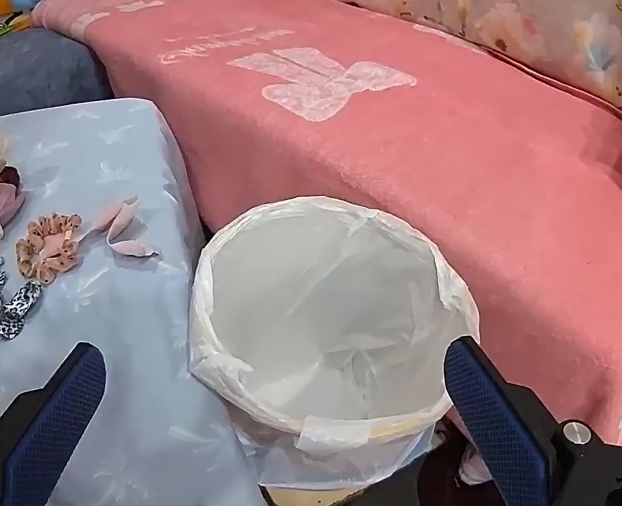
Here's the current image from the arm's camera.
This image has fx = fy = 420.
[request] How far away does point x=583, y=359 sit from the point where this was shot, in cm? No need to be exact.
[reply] The camera is 33 cm from point x=583, y=359.
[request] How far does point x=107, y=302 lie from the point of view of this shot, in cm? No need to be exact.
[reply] I'd say 32 cm.
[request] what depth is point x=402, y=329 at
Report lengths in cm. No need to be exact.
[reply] Looks like 46 cm.
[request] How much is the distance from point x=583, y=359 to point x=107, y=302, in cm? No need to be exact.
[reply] That's roughly 44 cm.
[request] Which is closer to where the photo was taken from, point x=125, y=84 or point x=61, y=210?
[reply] Point x=61, y=210.
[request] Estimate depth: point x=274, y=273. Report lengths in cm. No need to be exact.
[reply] I'd estimate 46 cm.
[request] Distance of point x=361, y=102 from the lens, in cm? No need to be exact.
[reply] 55 cm.
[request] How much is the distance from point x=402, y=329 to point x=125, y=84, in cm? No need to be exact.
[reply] Estimated: 65 cm.
